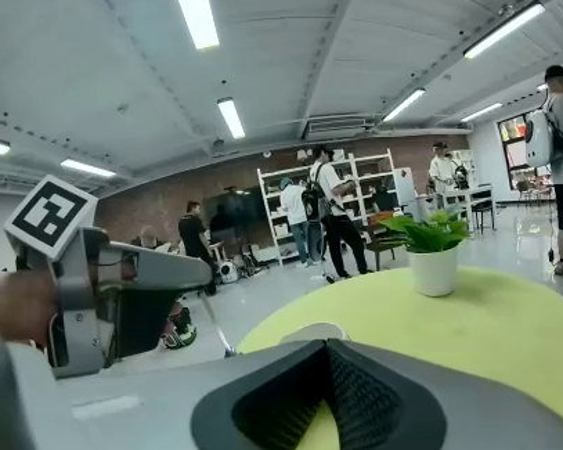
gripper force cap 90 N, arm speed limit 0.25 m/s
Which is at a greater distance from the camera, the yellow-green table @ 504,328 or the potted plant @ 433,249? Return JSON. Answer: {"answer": "potted plant"}
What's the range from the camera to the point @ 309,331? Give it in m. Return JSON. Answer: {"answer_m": 0.27}
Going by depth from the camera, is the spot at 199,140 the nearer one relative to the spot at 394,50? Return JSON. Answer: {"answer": false}
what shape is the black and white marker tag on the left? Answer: It's square, tilted at an angle.
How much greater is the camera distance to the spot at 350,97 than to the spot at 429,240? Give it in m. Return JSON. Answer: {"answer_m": 2.89}
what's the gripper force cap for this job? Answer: 90 N
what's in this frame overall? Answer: A gripper's view of a busy indoor workspace, with people standing around, shelves at the back and some greenery on a tabletop up close.
